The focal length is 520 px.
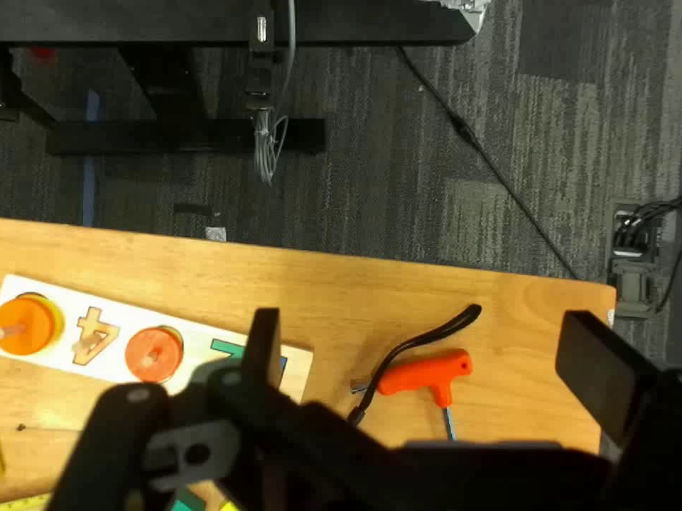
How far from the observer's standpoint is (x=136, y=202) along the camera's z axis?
1.19 meters

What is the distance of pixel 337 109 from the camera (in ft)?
4.17

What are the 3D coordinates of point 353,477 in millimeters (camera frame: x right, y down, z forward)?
(2, 34, 80)

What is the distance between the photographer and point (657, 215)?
56.45 inches

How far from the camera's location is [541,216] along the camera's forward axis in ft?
4.51

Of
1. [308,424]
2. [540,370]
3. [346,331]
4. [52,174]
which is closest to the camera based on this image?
[308,424]

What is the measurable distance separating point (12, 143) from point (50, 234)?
97.4cm

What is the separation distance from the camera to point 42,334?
0.32m

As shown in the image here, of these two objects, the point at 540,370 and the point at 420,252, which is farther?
the point at 420,252

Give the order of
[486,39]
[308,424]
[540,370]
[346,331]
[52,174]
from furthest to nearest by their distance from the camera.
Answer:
[486,39]
[52,174]
[540,370]
[346,331]
[308,424]

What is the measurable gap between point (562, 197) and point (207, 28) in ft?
3.90

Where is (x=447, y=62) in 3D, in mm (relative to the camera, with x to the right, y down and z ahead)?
(266, -485, 1324)

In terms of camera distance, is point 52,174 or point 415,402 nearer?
point 415,402

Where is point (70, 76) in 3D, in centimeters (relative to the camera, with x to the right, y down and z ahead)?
(-61.1, -40.6, 116.4)

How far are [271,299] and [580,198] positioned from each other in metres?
1.24

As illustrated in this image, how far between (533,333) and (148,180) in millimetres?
1004

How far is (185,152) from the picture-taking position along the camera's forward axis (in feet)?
3.95

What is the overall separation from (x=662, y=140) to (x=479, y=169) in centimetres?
53.3

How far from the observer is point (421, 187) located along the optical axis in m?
1.31

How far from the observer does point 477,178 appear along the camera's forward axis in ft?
4.40

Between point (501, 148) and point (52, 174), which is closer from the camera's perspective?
point (52, 174)

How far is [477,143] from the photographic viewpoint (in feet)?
4.39

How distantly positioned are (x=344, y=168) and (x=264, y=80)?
82.6 cm
